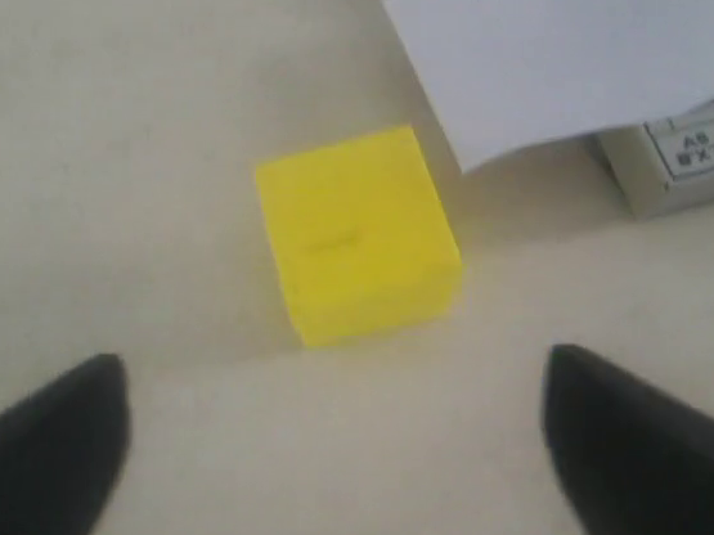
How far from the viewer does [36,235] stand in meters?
0.27

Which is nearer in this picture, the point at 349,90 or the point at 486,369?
the point at 486,369

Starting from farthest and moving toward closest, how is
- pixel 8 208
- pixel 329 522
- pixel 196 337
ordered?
pixel 8 208
pixel 196 337
pixel 329 522

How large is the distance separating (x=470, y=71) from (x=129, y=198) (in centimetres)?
15.9

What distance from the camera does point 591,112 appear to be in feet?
0.82

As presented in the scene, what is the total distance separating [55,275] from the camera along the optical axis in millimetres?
264

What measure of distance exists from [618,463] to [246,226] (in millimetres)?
200

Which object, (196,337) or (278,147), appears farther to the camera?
(278,147)

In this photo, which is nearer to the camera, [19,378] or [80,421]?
[80,421]

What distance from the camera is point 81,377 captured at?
10.2 cm

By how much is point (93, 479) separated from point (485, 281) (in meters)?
0.19

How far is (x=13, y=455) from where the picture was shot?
0.08 metres

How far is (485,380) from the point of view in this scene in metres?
0.25

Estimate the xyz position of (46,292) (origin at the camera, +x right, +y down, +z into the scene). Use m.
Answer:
(-0.132, 0.011, 0.261)

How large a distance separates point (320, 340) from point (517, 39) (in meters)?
0.15

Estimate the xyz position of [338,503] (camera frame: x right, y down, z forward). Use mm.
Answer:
(-7, 88, 234)

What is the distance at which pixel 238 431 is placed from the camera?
0.24m

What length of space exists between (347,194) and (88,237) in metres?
0.13

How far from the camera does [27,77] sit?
0.30 m

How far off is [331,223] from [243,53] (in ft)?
0.48

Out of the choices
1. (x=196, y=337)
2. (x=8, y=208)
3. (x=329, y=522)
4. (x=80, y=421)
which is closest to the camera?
(x=80, y=421)

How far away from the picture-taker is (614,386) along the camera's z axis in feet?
0.34

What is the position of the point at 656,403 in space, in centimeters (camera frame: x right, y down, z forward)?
(4.5, 2.0, 9.7)
